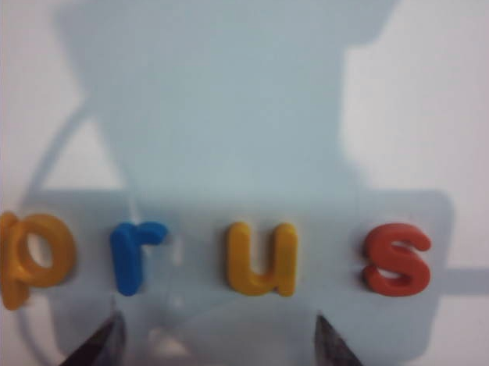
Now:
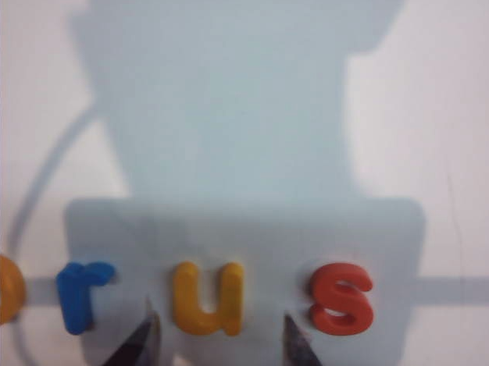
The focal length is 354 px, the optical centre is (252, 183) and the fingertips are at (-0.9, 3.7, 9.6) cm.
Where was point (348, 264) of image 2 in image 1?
[404, 224]
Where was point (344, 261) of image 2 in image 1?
[400, 221]
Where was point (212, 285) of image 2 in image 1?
[265, 246]
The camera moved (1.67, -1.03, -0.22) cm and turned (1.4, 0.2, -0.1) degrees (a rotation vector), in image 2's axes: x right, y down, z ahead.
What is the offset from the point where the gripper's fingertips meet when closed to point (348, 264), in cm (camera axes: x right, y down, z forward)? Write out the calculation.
Same point in image 1: (404, 224)
Lens distortion: small
Corrected for the turn = (404, 224) rotated by (-1.4, -0.2, 0.1) degrees = (403, 233)
Shift in x = 403 − 348 = 55 px
Pixels from centre = 403 − 252 = 151 px
Depth = (focal length × move right − pixels from centre × move ahead) ÷ shift = (354 × 1.67 − 151 × (-0.22)) ÷ 55 = (591.18 − (-33.22)) ÷ 55 = 624.4 ÷ 55 = 11.4 cm
Right of the camera = (x − centre x) × depth ÷ focal length = (348 − 252) × 11.4 ÷ 354 = 3.1 cm
Down from the camera = (y − centre y) × depth ÷ focal length = (264 − 183) × 11.4 ÷ 354 = 2.6 cm
Offset = (right, down, depth) − fingertips = (3.1, 2.6, 11.4) − (-0.9, 3.7, 9.6) = (4.0, -1.1, 1.8) cm
Between the fingers? no
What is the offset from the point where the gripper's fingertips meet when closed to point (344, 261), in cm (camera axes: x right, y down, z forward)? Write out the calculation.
Same point in image 1: (400, 221)
Lens distortion: small
Corrected for the turn = (400, 221) rotated by (-1.4, -0.2, 0.1) degrees = (399, 230)
Shift in x = 399 − 344 = 55 px
Pixels from centre = 399 − 252 = 147 px
Depth = (focal length × move right − pixels from centre × move ahead) ÷ shift = (354 × 1.67 − 147 × (-0.22)) ÷ 55 = (591.18 − (-32.34)) ÷ 55 = 623.52 ÷ 55 = 11.3 cm
Right of the camera = (x − centre x) × depth ÷ focal length = (344 − 252) × 11.3 ÷ 354 = 2.9 cm
Down from the camera = (y − centre y) × depth ÷ focal length = (261 − 183) × 11.3 ÷ 354 = 2.5 cm
Offset = (right, down, depth) − fingertips = (2.9, 2.5, 11.3) − (-0.9, 3.7, 9.6) = (3.8, -1.2, 1.7) cm
Between the fingers? no
